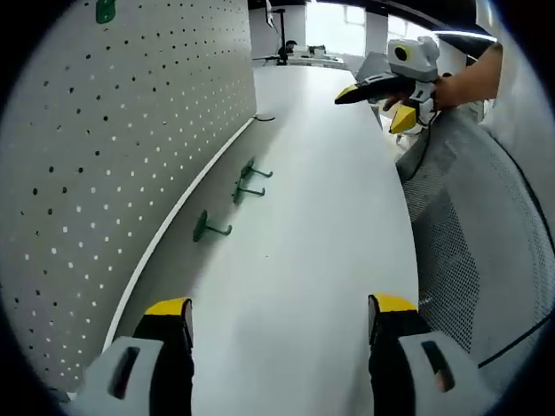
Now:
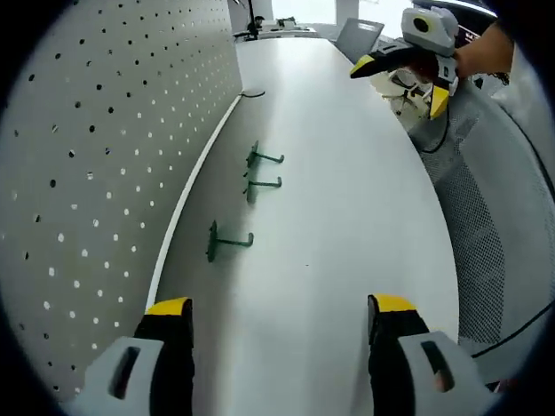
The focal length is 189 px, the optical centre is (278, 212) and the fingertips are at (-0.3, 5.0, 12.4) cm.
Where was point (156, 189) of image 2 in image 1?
[157, 192]
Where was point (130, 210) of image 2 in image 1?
[133, 203]
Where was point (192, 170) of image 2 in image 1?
[191, 182]
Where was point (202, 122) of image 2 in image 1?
[213, 136]
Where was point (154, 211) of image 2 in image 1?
[151, 210]
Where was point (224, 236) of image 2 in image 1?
[210, 224]
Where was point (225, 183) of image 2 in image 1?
[220, 189]
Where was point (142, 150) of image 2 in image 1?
[151, 159]
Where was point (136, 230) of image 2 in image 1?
[135, 220]
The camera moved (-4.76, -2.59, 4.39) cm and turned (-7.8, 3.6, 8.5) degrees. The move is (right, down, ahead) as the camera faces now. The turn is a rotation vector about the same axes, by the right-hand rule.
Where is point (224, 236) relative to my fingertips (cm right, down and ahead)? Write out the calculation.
In image 1: (210, 224)
Lens distortion: small
Without the rotation = (210, 224) rotated by (7.8, -3.6, -8.5) degrees = (197, 209)
Parallax in x = 197 - 224 = -27 px
Pixels from centre = 197 - 278 = -81 px
Depth = (focal length * move right - pixels from centre * move ahead) / parallax = (189 * (-4.76) - (-81) * 4.39) / (-27) = (-899.64 - (-355.59)) / (-27) = -544.05 / (-27) = 20.1 cm
Right of the camera ~ -6.0 cm
Down from the camera ~ 2.7 cm
From the fingertips = (right, down, depth) - fingertips = (-6.0, 2.7, 20.1) - (-0.3, 5.0, 12.4) = (-5.7, -2.3, 7.7) cm
Between the fingers? no
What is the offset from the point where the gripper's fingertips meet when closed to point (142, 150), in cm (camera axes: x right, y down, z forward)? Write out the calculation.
In image 1: (151, 159)
Lens distortion: too large to triangulate
Depth by eye ~ 14.1 cm
Right of the camera ~ -13.3 cm
Down from the camera ~ -6.0 cm
From the fingertips = (right, down, depth) - fingertips = (-13.3, -6.0, 14.1) - (-0.3, 5.0, 12.4) = (-13.0, -11.0, 1.7) cm
Between the fingers? no
